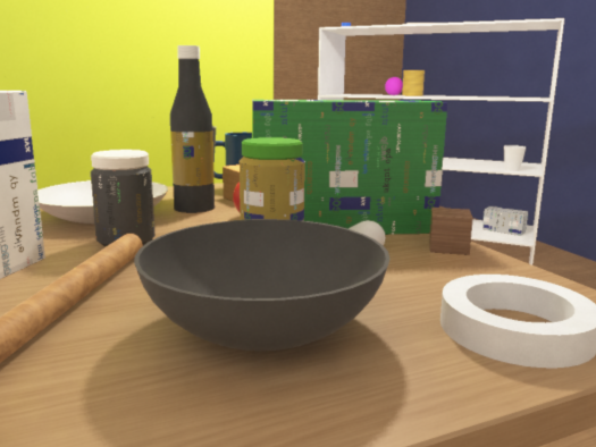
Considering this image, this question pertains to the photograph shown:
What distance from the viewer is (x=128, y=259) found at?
0.519 m

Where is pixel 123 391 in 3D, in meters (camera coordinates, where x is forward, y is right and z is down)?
(0.314, -0.105, 0.102)

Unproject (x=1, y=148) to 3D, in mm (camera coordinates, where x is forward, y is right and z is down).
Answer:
(475, -273, -70)

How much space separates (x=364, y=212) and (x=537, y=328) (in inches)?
12.17

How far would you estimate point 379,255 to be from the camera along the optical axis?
397 millimetres

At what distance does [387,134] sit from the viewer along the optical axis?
0.614m

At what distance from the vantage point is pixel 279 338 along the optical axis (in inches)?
12.69

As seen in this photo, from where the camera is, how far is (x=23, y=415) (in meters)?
0.290

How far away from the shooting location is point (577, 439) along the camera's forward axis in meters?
1.486

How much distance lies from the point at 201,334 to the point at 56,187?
0.515 metres

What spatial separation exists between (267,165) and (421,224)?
260 millimetres

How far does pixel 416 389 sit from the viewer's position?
32.0cm

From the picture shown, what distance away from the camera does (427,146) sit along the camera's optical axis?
62.3cm

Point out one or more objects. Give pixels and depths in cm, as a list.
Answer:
- cube (451, 230): 57.0 cm
- box (363, 158): 61.8 cm
- bowl (261, 272): 46.3 cm
- jar (122, 195): 56.0 cm
